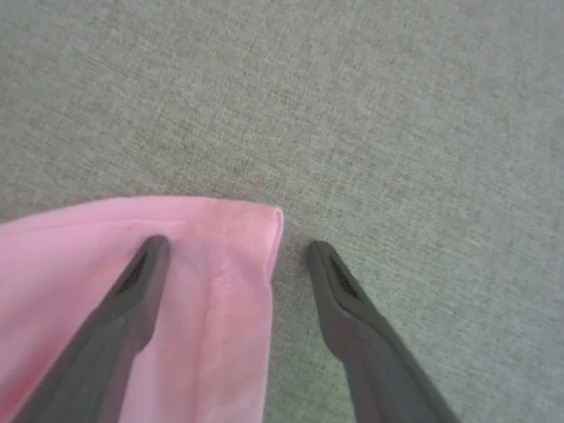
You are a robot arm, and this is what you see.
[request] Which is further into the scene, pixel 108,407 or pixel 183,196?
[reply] pixel 183,196
